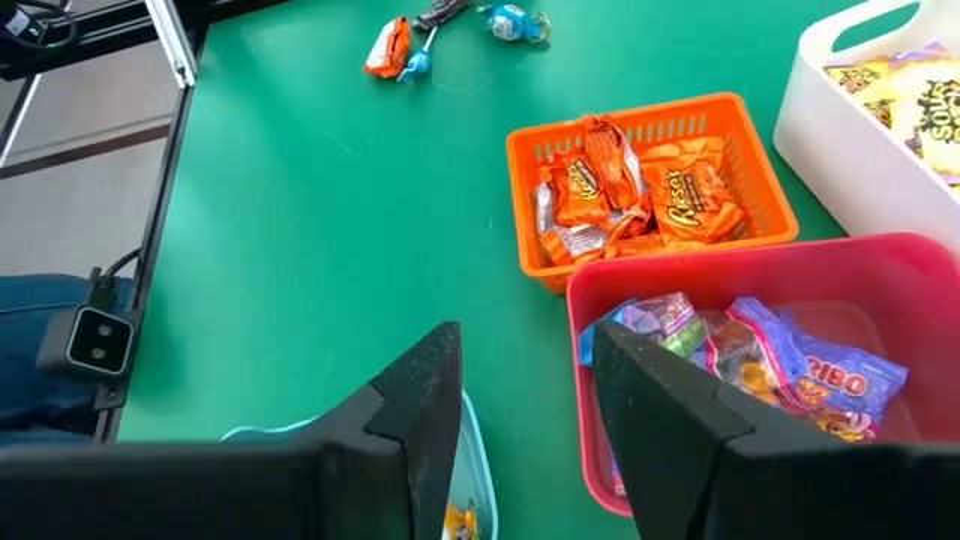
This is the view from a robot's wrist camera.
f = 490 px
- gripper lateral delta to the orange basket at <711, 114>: right: 14.2 cm
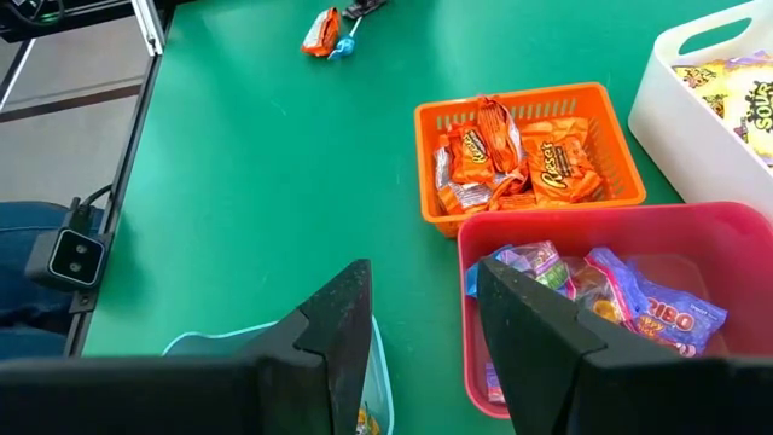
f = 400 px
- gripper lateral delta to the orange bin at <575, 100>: right: 14.5 cm
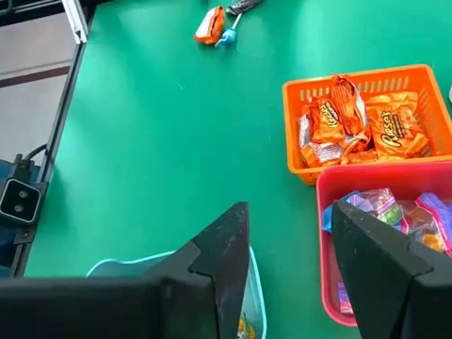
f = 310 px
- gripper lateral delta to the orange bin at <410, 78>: right: 14.7 cm
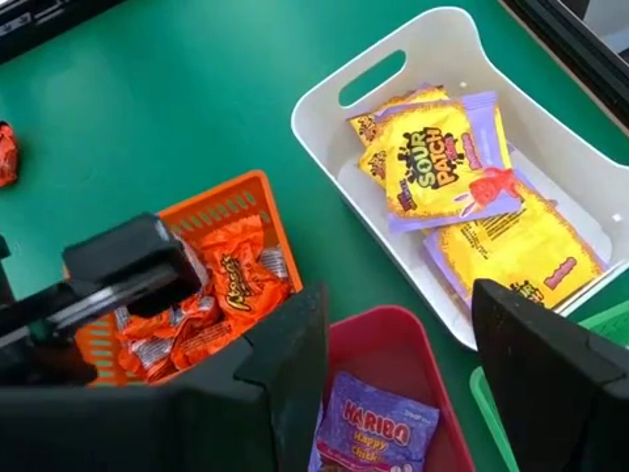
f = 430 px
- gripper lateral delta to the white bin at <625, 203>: right: 13.8 cm
